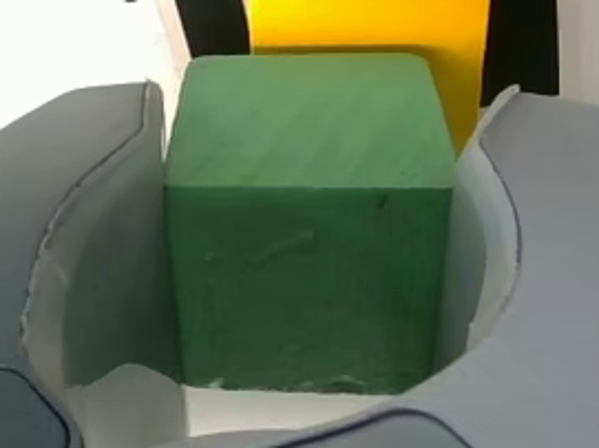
| point (71, 67) camera range | 244mm |
| depth of the green cube seen at (303, 224) | 115mm |
| point (370, 32) camera distance | 149mm |
| range to point (16, 40) | 239mm |
| farther object (point (580, 9) | the yellow cube seen at (372, 3)) | point (580, 9) |
| point (279, 5) range from camera | 146mm |
